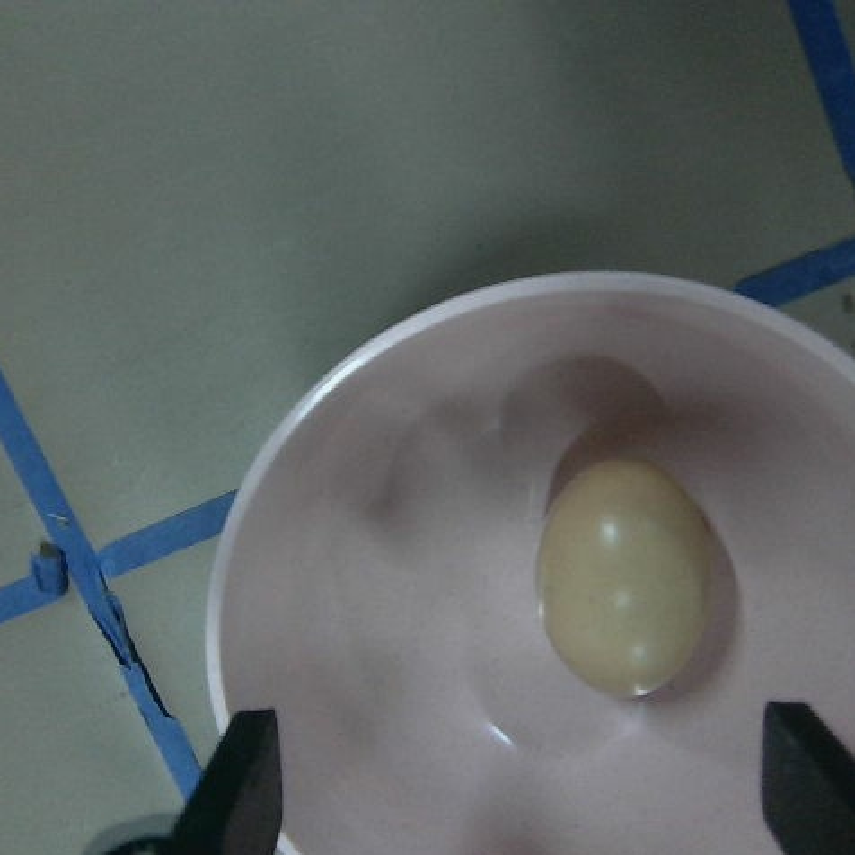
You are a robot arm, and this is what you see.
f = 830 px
Q: Determine if the egg located at (627, 539) is positioned left of the end effector.
A: No
Q: What forward advance puts the fingertips level with the egg located at (627, 539)? Roughly is fine.
A: 0.03 metres from the fingertips.
Q: Please tell me how far I should go up or down in the gripper frame to center on the egg located at (627, 539). Roughly is fine.
A: 0.03 metres up relative to the gripper axis.
